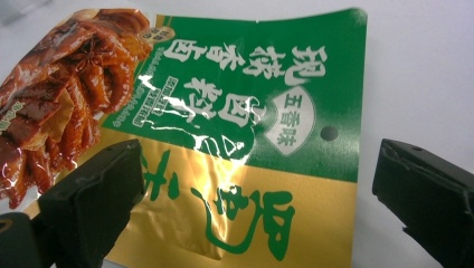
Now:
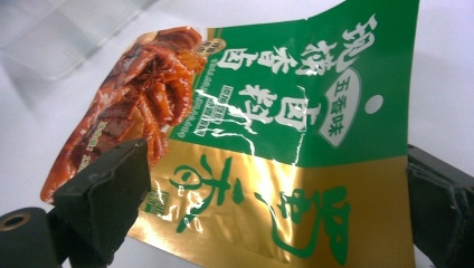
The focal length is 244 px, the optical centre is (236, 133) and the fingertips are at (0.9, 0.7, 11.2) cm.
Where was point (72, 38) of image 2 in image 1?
out of view
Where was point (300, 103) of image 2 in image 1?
[244, 100]
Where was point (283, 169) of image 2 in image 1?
[222, 165]
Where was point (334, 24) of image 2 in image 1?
[284, 35]
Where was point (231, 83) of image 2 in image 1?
[177, 74]
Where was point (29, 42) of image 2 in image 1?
out of view
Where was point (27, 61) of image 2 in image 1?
out of view
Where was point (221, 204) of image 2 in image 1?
[155, 200]
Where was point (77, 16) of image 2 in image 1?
out of view
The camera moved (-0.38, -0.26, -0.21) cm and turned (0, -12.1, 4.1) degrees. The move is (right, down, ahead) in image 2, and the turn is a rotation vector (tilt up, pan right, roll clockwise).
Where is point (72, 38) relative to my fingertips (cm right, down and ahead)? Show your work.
Match in image 1: out of view, so can't triangulate
Depth ~ 22.1 cm
Right of the camera ~ -15.1 cm
Down from the camera ~ -8.7 cm
From the fingertips = (right, down, depth) - fingertips = (-15.1, -8.7, 22.1) - (0.9, 0.7, 11.2) = (-16.0, -9.4, 10.9) cm
Is that point where the fingertips would close? no
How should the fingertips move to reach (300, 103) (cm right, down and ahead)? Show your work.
Match in image 1: (244, 100)
Lens distortion: small
Without the rotation = (244, 100) rotated by (0, 12.1, -4.1) degrees = (294, 97)
Parallax in x = 294 - 300 = -6 px, too small to triangulate
Depth ~ 13.5 cm
Right of the camera = (x - centre x) * depth / focal length = (300 - 236) * 13.5 / 244 = 3.5 cm
Down from the camera = (y - centre y) * depth / focal length = (103 - 133) * 13.5 / 244 = -1.7 cm
From the fingertips = (right, down, depth) - fingertips = (3.5, -1.7, 13.5) - (0.9, 0.7, 11.2) = (2.6, -2.4, 2.3) cm
Is that point where the fingertips would close? no
